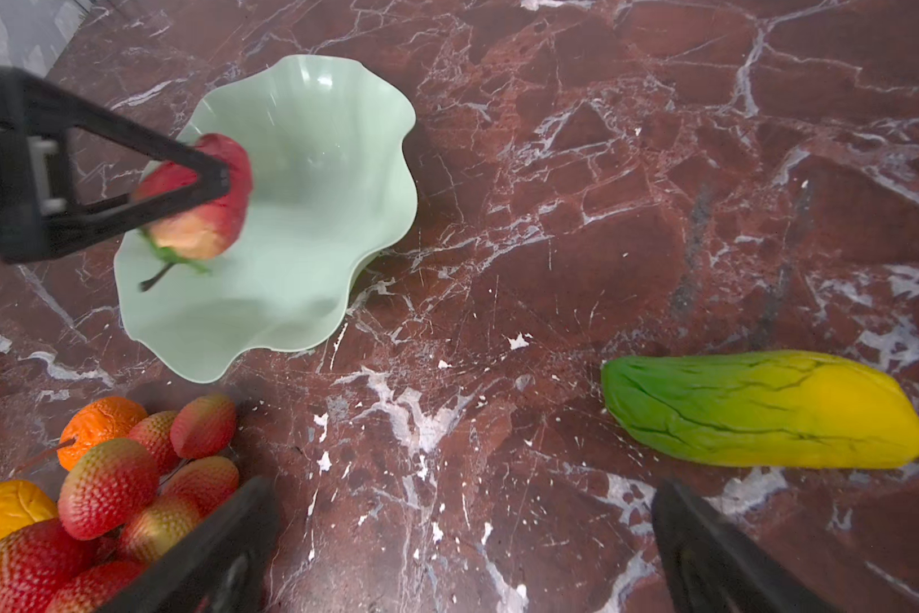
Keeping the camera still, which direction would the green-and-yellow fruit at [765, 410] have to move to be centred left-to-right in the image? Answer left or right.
left

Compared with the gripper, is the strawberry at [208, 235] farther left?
Yep.

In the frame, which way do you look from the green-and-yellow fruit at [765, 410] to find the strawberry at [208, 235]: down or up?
up

